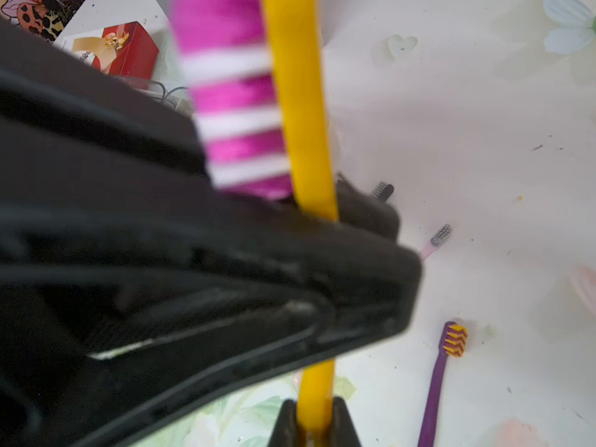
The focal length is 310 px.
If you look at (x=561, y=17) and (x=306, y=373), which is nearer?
(x=306, y=373)

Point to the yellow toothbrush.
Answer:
[297, 87]

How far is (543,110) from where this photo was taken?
294 mm

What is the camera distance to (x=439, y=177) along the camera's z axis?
0.979ft

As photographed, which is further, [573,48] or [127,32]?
[127,32]

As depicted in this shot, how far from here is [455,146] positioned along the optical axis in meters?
0.30

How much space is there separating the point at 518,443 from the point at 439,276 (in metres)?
0.12

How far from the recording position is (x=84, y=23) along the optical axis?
0.57 m

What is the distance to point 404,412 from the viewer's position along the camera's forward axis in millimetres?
239

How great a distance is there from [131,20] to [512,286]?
2.114ft

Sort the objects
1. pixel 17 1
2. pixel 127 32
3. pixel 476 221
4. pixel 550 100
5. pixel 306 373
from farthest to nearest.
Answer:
pixel 17 1 > pixel 127 32 > pixel 550 100 > pixel 476 221 > pixel 306 373

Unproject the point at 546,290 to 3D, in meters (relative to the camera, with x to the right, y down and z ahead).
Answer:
(0.200, 0.051, 0.242)

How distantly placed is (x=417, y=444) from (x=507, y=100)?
12.05 inches

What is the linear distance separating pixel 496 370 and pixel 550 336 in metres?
0.05

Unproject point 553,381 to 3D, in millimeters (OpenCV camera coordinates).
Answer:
(189, 109, 220)

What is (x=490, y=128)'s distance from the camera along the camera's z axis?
0.30 metres

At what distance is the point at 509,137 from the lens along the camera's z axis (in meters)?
0.29

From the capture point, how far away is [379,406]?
245mm
